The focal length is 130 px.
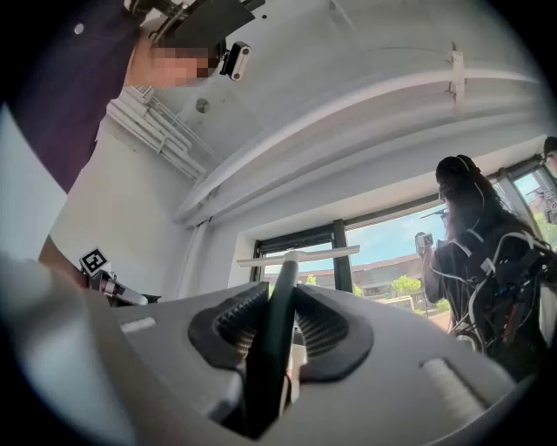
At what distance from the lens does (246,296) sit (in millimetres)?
82

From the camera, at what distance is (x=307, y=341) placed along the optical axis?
0.083 meters

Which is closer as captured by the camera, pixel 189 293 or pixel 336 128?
pixel 336 128

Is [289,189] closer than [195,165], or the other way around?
[289,189]

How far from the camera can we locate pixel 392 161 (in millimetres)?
435

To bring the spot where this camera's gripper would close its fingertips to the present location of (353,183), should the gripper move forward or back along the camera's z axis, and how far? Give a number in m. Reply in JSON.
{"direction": "forward", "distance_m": 0.419}

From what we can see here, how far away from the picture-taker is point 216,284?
856 mm

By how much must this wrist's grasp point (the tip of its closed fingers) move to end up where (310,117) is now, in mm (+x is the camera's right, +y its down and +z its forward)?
(138, -531, 389)

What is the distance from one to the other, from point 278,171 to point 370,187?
0.448m

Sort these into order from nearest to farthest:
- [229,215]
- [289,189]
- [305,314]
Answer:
[305,314]
[289,189]
[229,215]

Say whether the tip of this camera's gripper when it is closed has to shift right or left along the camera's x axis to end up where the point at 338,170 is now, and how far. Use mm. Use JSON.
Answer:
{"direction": "right", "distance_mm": 283}

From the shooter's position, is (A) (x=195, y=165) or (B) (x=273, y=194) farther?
(A) (x=195, y=165)

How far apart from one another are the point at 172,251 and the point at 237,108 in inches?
55.87

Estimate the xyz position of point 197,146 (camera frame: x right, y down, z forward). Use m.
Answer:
(-0.876, -0.813, 1.155)

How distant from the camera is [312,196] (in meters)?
0.648

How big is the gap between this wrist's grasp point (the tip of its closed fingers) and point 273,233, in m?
0.816

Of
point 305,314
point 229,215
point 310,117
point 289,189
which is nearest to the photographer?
point 305,314

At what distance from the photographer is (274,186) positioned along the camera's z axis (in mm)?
769

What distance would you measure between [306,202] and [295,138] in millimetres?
358

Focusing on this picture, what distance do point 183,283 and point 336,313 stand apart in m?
1.256

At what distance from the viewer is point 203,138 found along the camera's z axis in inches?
42.52

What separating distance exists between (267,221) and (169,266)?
3.570ft

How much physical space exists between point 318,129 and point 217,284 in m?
1.143

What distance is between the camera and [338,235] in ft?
2.283

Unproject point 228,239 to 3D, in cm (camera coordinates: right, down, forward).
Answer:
(-40.2, 12.4, 97.3)

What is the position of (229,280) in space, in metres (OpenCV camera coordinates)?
(-0.339, 0.374, 0.801)

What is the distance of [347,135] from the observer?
0.495 m
